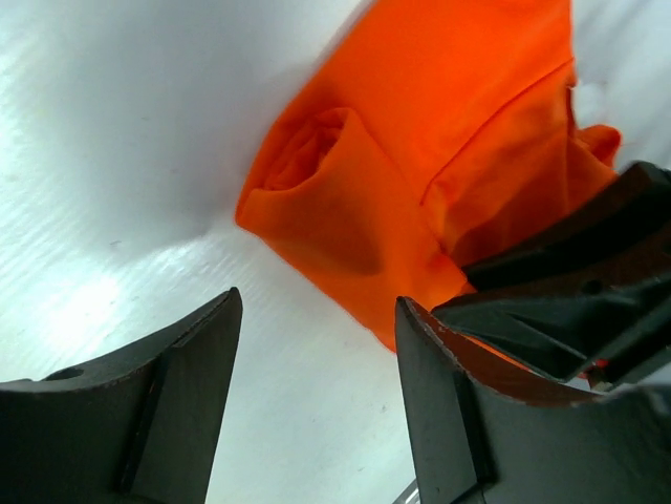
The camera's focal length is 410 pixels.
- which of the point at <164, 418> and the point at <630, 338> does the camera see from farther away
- The point at <630, 338>.
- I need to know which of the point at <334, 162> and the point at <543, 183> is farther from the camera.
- The point at <543, 183>.
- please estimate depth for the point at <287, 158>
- 17.0 centimetres.
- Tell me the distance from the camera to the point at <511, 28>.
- 20.3 centimetres.
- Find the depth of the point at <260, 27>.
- 15.2 centimetres.
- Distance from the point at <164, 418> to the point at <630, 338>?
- 19.9 centimetres.
